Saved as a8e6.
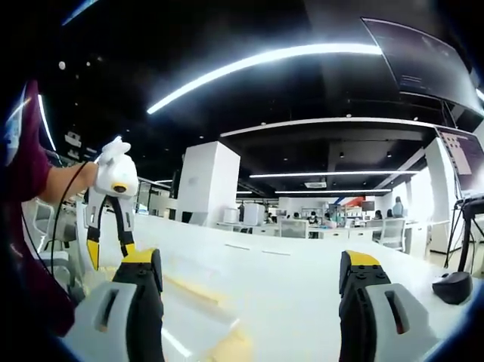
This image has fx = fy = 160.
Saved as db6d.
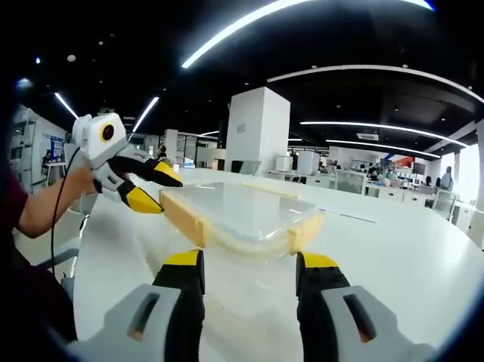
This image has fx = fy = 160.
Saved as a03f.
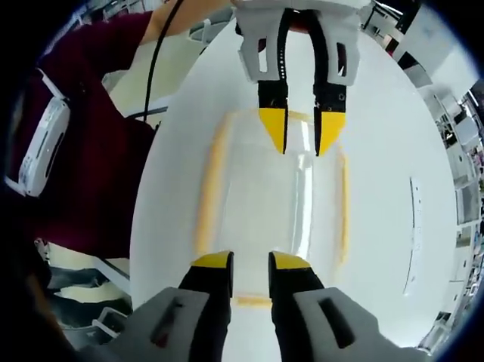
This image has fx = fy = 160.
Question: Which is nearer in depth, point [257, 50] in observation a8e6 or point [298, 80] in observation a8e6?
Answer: Point [257, 50] in observation a8e6.

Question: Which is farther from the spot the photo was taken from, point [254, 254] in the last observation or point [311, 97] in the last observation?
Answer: Point [311, 97] in the last observation.

